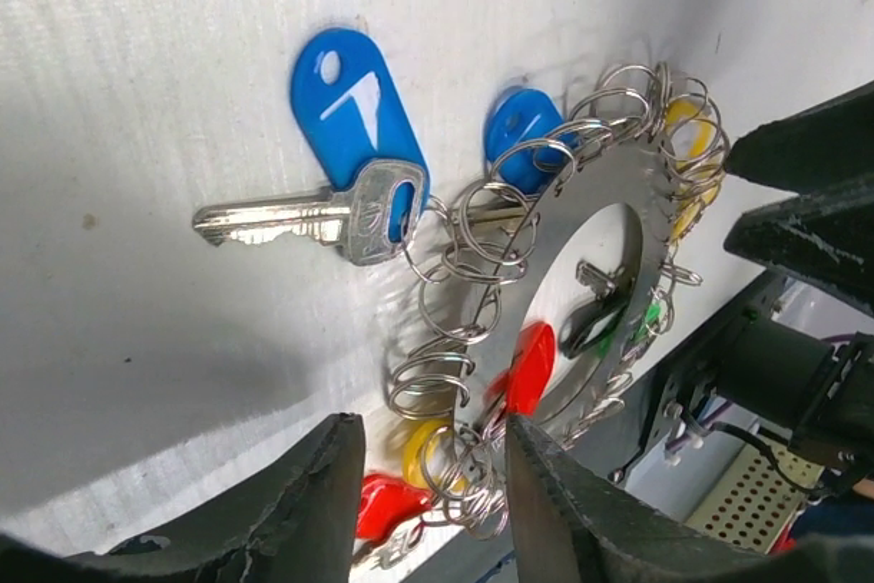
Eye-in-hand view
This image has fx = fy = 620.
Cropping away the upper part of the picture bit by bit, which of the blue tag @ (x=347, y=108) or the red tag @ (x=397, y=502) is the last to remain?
The red tag
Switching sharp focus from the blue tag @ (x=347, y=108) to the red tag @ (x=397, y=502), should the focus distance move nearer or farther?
Farther
